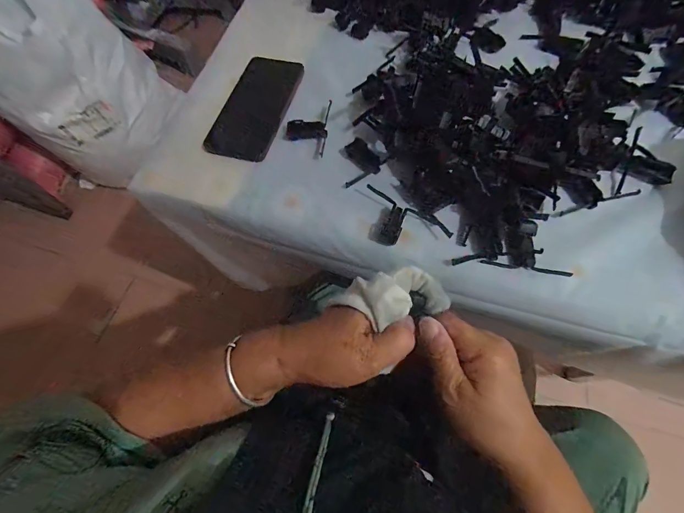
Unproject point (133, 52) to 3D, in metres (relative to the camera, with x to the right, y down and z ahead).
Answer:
(-0.517, -0.506, 0.850)

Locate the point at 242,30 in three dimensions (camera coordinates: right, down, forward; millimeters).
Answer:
(-141, -319, 483)

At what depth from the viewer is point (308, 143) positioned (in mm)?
410

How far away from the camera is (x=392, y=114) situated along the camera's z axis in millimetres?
398

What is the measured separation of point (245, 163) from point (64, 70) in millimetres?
636

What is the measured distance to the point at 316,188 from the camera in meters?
0.389

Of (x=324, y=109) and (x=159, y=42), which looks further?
(x=159, y=42)

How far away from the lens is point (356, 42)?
487 millimetres

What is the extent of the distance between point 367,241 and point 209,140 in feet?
0.757

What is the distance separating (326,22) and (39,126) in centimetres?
67.2

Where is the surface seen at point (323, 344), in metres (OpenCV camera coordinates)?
(-0.013, 0.061, 0.238)

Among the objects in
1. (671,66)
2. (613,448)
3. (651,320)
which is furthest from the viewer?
(671,66)

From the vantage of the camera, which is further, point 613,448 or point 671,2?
point 671,2

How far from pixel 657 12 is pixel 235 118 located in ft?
1.884

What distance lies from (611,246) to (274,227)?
351 mm

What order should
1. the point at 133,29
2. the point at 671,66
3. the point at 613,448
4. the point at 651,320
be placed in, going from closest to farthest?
the point at 651,320
the point at 613,448
the point at 671,66
the point at 133,29

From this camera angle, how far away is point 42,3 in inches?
29.36

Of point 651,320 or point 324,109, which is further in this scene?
point 324,109

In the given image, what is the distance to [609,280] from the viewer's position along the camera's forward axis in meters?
0.334

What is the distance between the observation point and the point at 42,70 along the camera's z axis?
0.713 m

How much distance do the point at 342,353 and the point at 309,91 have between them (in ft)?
1.175

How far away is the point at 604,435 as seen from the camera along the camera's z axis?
14.29 inches

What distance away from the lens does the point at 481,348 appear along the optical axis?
9.44 inches
